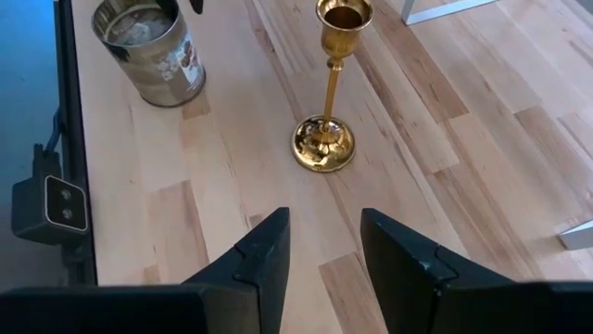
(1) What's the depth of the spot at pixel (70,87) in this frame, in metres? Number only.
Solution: 0.340
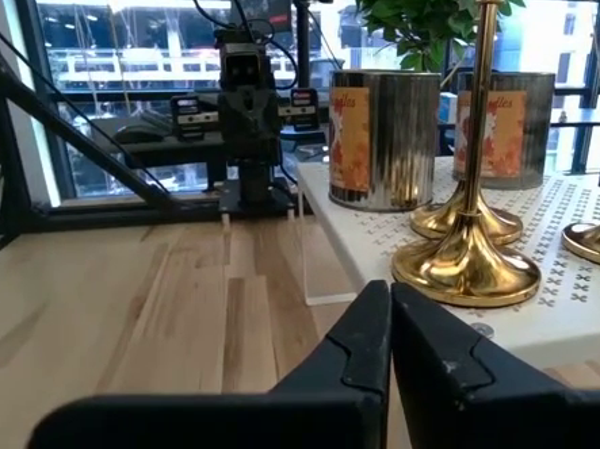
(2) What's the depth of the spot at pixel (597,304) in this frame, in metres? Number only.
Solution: 0.164
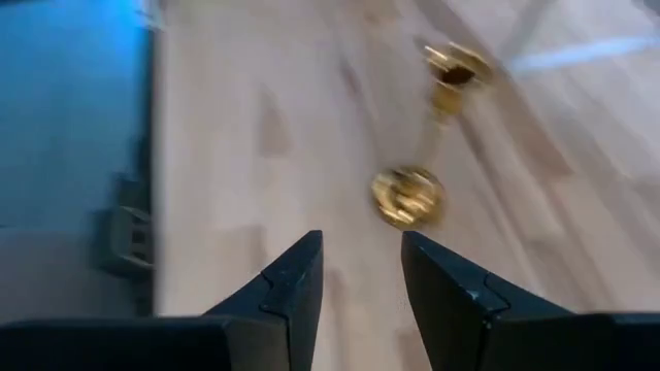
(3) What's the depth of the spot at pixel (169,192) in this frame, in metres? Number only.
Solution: 0.328
